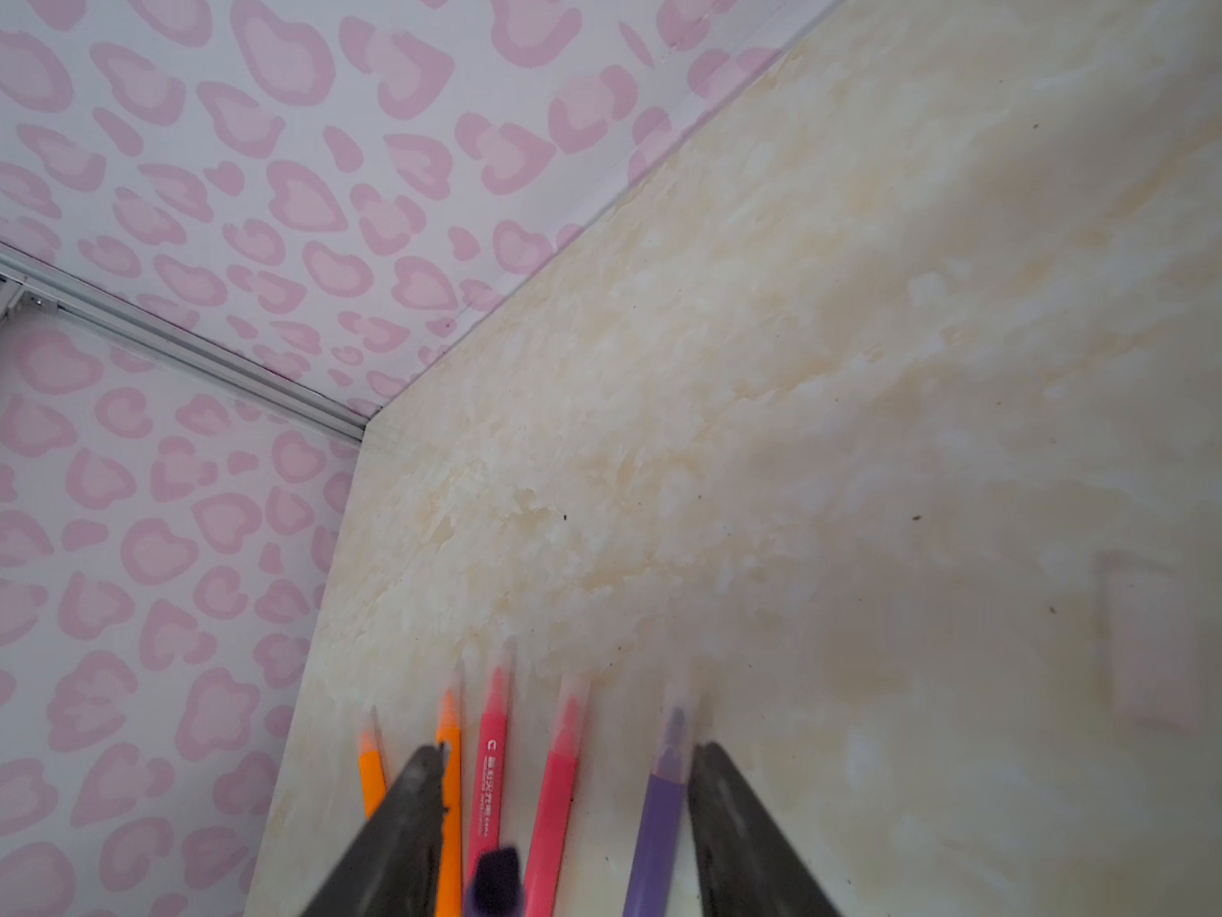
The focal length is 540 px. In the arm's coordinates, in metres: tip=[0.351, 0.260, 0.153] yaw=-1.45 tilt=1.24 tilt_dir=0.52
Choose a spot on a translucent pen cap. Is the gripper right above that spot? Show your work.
Translucent pen cap: at (677, 725)
Where the gripper would land: (889, 807)
Offset right in the picture ≈ -0.079 m
Offset up in the picture ≈ 0.033 m
Picture right, in the arm's axes = (cos(yaw), sin(yaw)) = (cos(-1.45), sin(-1.45)) = (0.121, -0.993)
Picture up, in the arm's axes = (-sin(yaw), cos(yaw)) = (0.993, 0.121)
Move = offset right × picture right + offset up × picture up = -0.079 × (0.121, -0.993) + 0.033 × (0.993, 0.121) = (0.023, 0.082) m
New position = tip + move = (0.351, 0.260) + (0.023, 0.082) = (0.374, 0.342) m
Distance to move = √(0.023² + 0.082²) = 0.085 m
Lined up (within 0.02 m)? 0.085 ≥ 0.02, so no
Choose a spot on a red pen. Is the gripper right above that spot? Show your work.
Red pen: at (549, 832)
Where the gripper would land: (889, 807)
Offset right in the picture ≈ -0.155 m
Offset up in the picture ≈ -0.003 m
Picture right, in the arm's axes = (cos(yaw), sin(yaw)) = (cos(-1.45), sin(-1.45)) = (0.121, -0.993)
Picture up, in the arm's axes = (-sin(yaw), cos(yaw)) = (0.993, 0.121)
Move = offset right × picture right + offset up × picture up = -0.155 × (0.121, -0.993) + (-0.003) × (0.993, 0.121) = (-0.022, 0.154) m
New position = tip + move = (0.351, 0.260) + (-0.022, 0.154) = (0.329, 0.414) m
Distance to move = √((-0.022)² + 0.154²) = 0.156 m
Lined up (within 0.02 m)? 0.156 ≥ 0.02, so no
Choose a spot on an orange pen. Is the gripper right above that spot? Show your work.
Orange pen: at (449, 732)
Where the gripper would land: (889, 807)
Offset right in the picture ≈ -0.254 m
Offset up in the picture ≈ 0.051 m
Picture right, in the arm's axes = (cos(yaw), sin(yaw)) = (cos(-1.45), sin(-1.45)) = (0.121, -0.993)
Picture up, in the arm's axes = (-sin(yaw), cos(yaw)) = (0.993, 0.121)
Move = offset right × picture right + offset up × picture up = -0.254 × (0.121, -0.993) + 0.051 × (0.993, 0.121) = (0.020, 0.258) m
New position = tip + move = (0.351, 0.260) + (0.020, 0.258) = (0.371, 0.518) m
Distance to move = √(0.020² + 0.258²) = 0.259 m
Lined up (within 0.02 m)? 0.259 ≥ 0.02, so no
